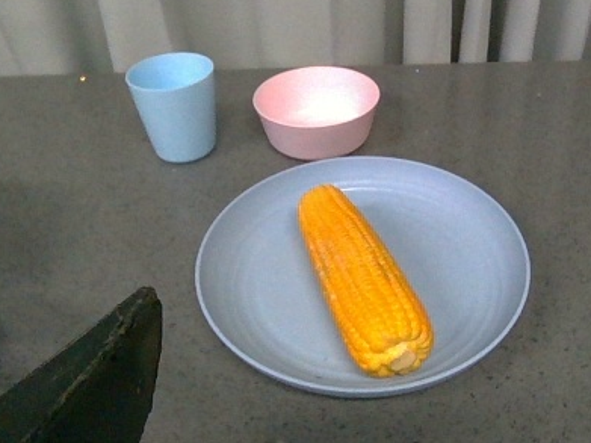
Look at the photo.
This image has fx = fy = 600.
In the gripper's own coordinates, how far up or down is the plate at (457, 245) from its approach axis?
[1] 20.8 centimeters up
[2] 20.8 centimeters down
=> 2
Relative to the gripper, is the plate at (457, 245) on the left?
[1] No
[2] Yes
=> 1
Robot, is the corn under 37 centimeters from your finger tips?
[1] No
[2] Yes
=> 2
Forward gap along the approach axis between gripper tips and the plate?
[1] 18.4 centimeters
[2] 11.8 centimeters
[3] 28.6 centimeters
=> 3
